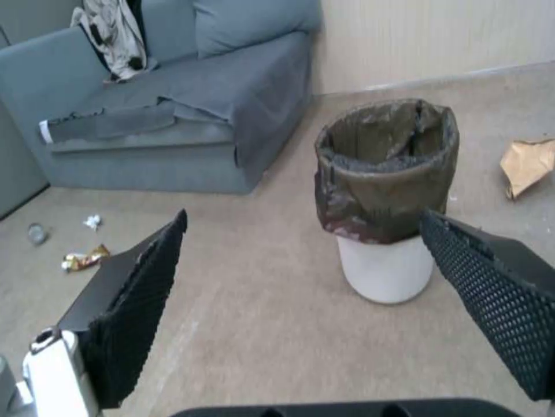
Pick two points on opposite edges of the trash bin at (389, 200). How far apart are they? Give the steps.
Real size ≈ 22.2 cm
Opposite edges: (316, 199), (446, 202)
Size in the image = sqrt((446 - 316)^2 + (202 - 199)^2) = 130 px
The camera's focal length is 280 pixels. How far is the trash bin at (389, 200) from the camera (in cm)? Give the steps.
Depth = focal length * real size / size in the image = 280 * 22.2 / 130 = 47.8 cm
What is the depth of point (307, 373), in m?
0.521
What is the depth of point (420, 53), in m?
1.360
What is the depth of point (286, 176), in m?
1.059
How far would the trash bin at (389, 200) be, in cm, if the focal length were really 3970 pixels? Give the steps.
Depth = focal length * real size / size in the image = 3970 * 22.2 / 130 = 678.0 cm
